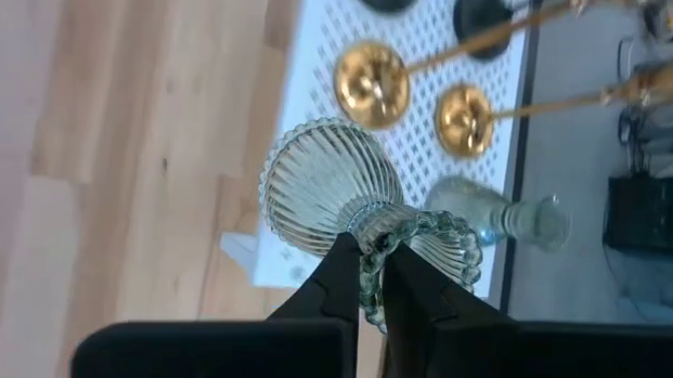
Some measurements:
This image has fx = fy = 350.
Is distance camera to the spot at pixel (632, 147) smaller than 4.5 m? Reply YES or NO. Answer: YES.
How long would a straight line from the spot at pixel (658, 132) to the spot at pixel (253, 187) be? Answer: 3.04 m.
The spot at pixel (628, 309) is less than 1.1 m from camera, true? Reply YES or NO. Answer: NO.
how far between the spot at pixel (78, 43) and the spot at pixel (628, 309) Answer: 3.28 m.
